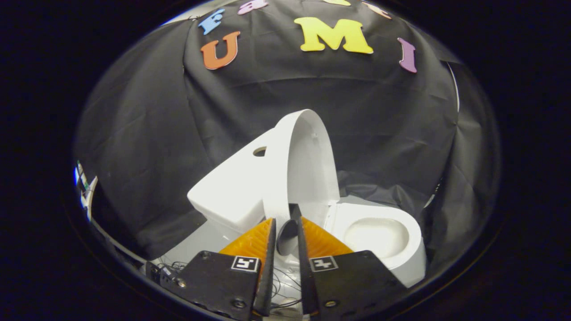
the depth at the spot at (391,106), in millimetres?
It's roughly 621 millimetres from the lens.
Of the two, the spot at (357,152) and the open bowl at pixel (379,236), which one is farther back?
The spot at (357,152) is more distant.
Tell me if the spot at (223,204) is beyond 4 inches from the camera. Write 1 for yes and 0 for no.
1
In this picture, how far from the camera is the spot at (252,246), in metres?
The camera is 0.088 metres from the spot at (252,246).
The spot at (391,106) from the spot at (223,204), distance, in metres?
Roughly 0.934 metres in a straight line.
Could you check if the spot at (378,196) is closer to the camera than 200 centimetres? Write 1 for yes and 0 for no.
1
